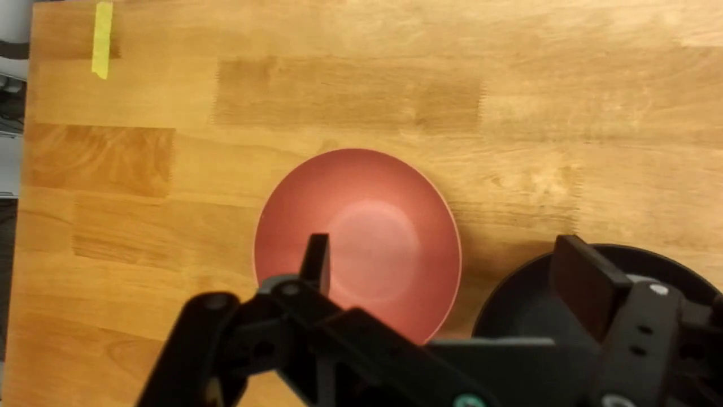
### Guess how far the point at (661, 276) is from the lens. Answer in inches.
I'd estimate 11.1 in.

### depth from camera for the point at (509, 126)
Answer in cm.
Maybe 35.6 cm.

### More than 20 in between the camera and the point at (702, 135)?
no

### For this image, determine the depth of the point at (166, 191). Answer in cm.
The camera is 45.7 cm from the point at (166, 191).

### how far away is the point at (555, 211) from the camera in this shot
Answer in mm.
Approximately 344 mm.

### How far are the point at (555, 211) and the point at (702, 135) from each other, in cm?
I'd say 11.9 cm.

